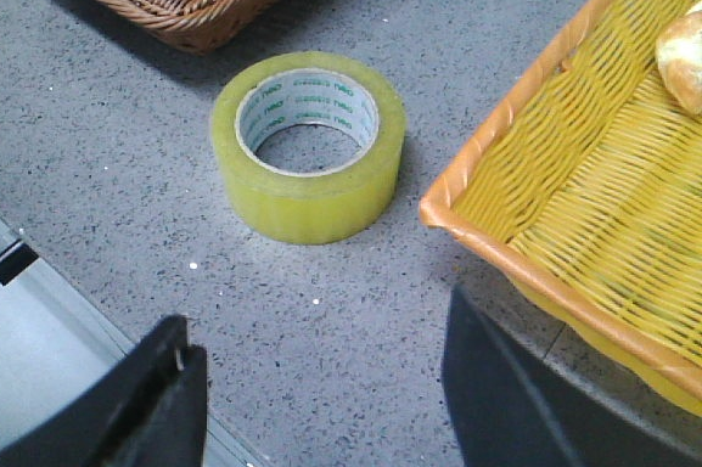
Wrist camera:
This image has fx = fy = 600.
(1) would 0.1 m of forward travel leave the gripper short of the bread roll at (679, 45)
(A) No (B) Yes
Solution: B
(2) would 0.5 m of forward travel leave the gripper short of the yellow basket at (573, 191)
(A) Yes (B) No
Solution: B
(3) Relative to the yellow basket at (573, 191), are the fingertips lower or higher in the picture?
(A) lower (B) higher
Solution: A
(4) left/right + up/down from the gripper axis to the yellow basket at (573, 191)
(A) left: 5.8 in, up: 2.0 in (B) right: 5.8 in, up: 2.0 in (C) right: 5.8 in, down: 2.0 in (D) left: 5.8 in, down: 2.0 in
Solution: C
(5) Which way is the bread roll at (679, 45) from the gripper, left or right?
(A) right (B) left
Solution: A
